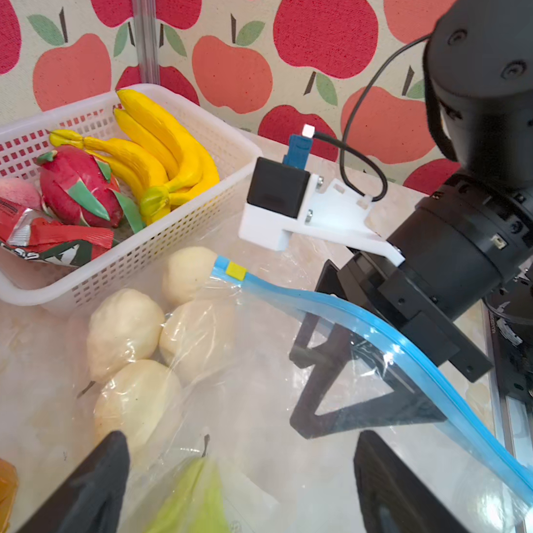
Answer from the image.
(1) Should a hand pushing the blue zip strip at (368, 328) toward the gripper rest on its right side, camera's view?
Solution: Yes.
(2) In a swap of the blue zip strip at (368, 328) and the pale pears at (198, 334), is the pale pears at (198, 334)'s trip across the image toward the left or right?
Solution: Right.
